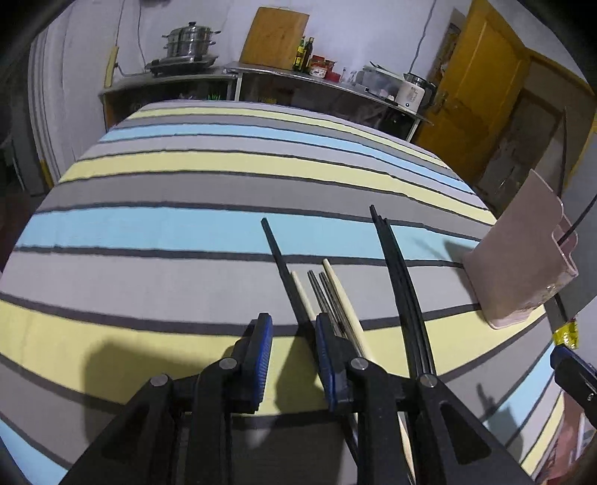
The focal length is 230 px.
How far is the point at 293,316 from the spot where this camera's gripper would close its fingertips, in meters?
0.004

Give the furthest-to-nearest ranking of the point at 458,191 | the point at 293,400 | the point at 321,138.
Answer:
1. the point at 458,191
2. the point at 321,138
3. the point at 293,400

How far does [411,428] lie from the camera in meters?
0.05

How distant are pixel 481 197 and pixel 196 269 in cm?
386.0

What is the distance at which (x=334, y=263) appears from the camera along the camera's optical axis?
167mm

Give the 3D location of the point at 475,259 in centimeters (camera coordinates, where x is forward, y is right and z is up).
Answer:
(19.6, 19.9, 0.0)

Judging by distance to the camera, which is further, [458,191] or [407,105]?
[407,105]

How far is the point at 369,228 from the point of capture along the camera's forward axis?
0.20 m

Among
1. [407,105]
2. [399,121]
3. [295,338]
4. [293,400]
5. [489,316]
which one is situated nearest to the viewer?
[293,400]

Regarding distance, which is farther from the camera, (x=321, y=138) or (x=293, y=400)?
(x=321, y=138)

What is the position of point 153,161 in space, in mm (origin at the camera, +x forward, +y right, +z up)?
(202, -157, 109)

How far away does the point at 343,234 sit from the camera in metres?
0.19

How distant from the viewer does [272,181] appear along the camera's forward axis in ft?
0.70

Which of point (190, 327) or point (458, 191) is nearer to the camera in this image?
point (190, 327)

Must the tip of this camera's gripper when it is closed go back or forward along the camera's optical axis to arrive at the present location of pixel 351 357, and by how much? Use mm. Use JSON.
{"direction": "back", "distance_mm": 49}

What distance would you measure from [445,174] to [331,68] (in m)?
1.21

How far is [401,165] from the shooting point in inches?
13.58

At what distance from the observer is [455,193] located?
1.169 feet

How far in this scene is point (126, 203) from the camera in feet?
0.52

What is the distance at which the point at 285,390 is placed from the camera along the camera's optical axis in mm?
107

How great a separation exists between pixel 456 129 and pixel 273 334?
1.81 m

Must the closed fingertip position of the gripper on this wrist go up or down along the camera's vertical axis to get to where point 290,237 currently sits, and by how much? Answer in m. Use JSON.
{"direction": "up", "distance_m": 0.052}

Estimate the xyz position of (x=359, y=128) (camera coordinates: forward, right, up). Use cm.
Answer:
(43.9, 14.4, 29.5)

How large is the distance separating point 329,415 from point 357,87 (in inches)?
63.09

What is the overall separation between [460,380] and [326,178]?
23.6 centimetres

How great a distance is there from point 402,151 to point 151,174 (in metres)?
0.47

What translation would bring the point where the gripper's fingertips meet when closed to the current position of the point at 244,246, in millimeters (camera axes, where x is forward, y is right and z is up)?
(27, -35, 44)
